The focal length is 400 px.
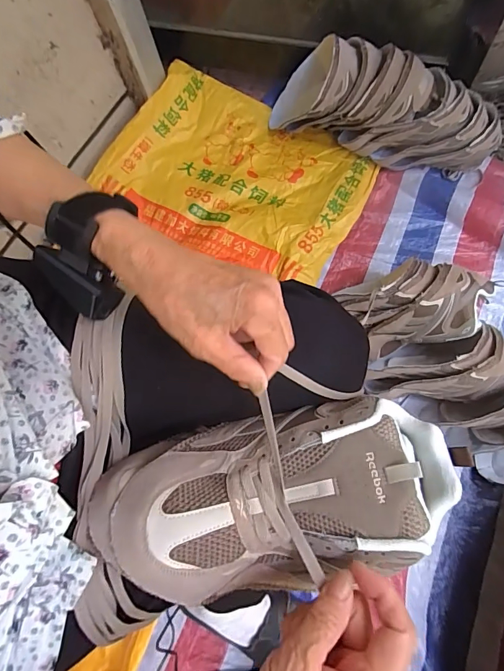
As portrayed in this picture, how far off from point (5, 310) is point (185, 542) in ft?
0.76

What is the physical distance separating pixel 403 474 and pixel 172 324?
0.19m

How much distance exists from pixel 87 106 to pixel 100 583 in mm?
812

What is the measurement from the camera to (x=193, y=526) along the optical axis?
29.0cm

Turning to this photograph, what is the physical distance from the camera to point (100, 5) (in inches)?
26.08

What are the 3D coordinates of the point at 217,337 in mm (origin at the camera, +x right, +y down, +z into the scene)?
(-21, -1, 272)

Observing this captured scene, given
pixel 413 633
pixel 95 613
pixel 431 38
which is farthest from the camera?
pixel 431 38

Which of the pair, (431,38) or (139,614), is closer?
(139,614)

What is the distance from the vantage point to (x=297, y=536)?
11.56 inches

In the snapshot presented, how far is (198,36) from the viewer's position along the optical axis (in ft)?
2.77

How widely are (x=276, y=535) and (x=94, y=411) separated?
0.591 feet

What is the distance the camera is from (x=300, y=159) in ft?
2.84

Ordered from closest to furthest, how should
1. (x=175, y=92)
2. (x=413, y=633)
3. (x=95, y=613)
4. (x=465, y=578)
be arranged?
(x=413, y=633) → (x=95, y=613) → (x=465, y=578) → (x=175, y=92)

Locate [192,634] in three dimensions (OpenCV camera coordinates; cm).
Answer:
(-8.8, 46.6, 68.9)

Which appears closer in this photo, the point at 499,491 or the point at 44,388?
the point at 44,388

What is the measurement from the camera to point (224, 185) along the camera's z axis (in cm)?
85.0

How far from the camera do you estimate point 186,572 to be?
293 mm

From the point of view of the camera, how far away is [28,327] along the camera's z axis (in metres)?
0.35

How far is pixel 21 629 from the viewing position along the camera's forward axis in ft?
1.02

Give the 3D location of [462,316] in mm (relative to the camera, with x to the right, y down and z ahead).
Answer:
(335, -34, 604)

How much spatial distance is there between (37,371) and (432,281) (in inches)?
21.33

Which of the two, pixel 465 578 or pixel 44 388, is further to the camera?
pixel 465 578

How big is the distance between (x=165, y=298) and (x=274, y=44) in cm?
84.5
